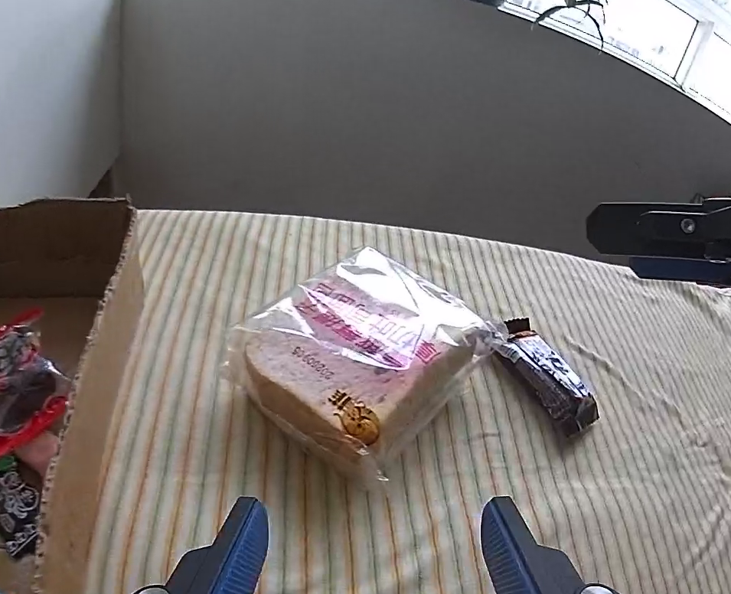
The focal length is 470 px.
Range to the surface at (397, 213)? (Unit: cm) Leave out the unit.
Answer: 82.2
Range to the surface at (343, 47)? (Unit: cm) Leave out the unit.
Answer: 63.2
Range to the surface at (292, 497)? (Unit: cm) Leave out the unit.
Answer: 18.6
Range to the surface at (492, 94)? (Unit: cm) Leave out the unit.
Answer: 69.1
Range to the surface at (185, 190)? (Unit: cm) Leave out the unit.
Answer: 75.0
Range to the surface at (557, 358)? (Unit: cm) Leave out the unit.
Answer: 26.4
